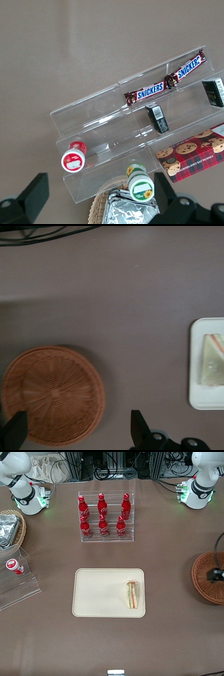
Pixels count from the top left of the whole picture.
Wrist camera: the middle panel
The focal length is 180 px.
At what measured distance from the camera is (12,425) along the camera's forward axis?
113mm

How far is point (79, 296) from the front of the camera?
0.527 meters

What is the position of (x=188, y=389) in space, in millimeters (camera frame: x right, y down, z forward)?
(225, 154, 539)

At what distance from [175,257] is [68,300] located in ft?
1.071

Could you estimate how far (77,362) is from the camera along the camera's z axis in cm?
50.6

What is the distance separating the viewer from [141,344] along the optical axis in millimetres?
533

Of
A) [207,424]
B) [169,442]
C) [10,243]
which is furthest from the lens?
[207,424]

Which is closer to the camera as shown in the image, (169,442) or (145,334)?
(169,442)

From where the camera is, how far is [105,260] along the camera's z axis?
0.518 m

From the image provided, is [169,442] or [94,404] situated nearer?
[169,442]

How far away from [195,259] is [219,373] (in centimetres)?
33.3

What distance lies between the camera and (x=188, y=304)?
1.720 feet

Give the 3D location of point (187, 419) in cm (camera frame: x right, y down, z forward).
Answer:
(22.5, 24.4, 54.5)

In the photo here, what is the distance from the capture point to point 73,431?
512 mm

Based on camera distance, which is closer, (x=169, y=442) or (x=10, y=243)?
(x=169, y=442)

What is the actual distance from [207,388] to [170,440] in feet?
1.663

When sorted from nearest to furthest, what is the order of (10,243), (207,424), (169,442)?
(169,442) < (10,243) < (207,424)

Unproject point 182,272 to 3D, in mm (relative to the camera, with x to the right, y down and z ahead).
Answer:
(198, -184, 519)

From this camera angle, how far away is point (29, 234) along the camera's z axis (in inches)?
20.08

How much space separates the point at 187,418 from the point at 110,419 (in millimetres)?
229

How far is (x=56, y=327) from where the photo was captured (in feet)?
1.748

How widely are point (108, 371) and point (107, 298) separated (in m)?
0.213

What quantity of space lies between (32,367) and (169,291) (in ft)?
1.476
